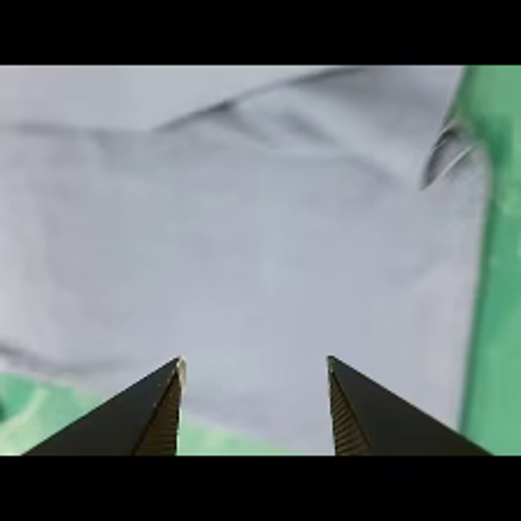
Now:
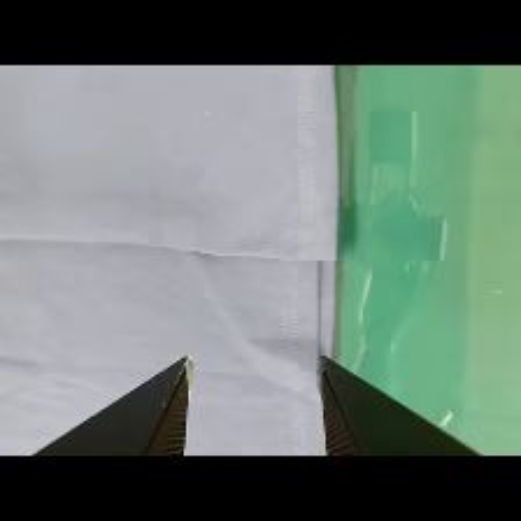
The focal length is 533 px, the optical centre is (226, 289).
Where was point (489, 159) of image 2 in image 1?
out of view
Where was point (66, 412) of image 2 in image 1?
hidden
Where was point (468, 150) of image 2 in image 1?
out of view
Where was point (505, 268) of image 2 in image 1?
out of view
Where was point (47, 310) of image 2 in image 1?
[169, 328]
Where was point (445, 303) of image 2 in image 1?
out of view
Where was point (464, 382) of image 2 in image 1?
out of view
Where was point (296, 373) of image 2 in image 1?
hidden
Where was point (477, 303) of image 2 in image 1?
out of view
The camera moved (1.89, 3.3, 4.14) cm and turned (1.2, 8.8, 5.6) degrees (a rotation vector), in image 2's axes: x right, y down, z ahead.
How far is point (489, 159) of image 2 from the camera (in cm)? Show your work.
In image 1: out of view, so can't triangulate
Estimated depth ≈ 28.9 cm
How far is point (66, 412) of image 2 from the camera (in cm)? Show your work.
In image 1: hidden, so can't triangulate
Estimated depth ≈ 39.2 cm
